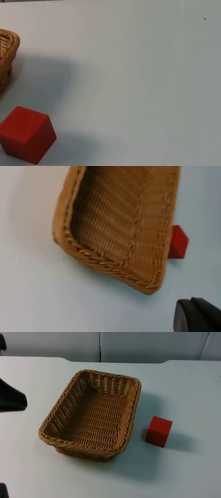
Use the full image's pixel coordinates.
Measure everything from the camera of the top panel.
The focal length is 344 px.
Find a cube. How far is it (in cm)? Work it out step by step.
Position in the image: (26, 134)
Edge pixels: (6, 118), (48, 150)
Span in pixels = sqrt((48 - 6)**2 + (150 - 118)**2) = 53 px
Actual span ~ 6.8 cm
Depth = focal length * actual span / span in pixels = 344 * 6.8 / 53 = 44.1 cm
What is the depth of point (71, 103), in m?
0.536
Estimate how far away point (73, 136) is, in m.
0.492
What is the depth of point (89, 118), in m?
0.515
